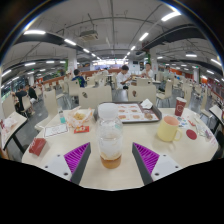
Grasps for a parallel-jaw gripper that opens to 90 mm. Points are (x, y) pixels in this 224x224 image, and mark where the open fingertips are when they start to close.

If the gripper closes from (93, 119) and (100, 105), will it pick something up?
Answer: No

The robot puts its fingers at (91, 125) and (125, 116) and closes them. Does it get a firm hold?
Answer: Yes

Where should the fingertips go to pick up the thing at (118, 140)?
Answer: [[89, 119], [128, 120]]

